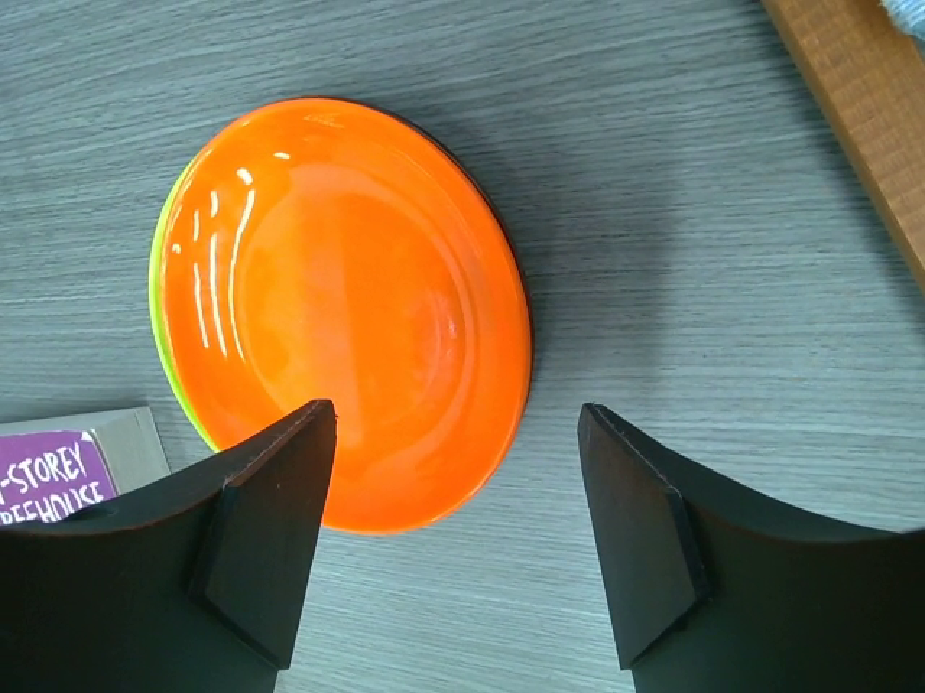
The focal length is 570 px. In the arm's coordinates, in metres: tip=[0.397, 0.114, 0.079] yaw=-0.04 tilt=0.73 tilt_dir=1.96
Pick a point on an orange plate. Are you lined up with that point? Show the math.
Orange plate: pixel (333, 263)
Where the gripper would land if lowered straight down: (491, 381)
Offset right in the image: about -0.066 m
Offset up in the image: about 0.034 m
Image right, in the arm's axes = (cos(yaw), sin(yaw)) = (cos(-0.04), sin(-0.04)) = (0.999, -0.040)
Image up, in the arm's axes = (-sin(yaw), cos(yaw)) = (0.040, 0.999)
Move = offset right * image right + offset up * image up = -0.066 * (0.999, -0.040) + 0.034 * (0.040, 0.999) = (-0.065, 0.037) m
New position = tip + move = (0.397, 0.114) + (-0.065, 0.037) = (0.332, 0.151) m
Distance to move = sqrt((-0.065)^2 + 0.037^2) = 0.075 m
Lined up (within 0.02 m)? 0.075 >= 0.02, so no
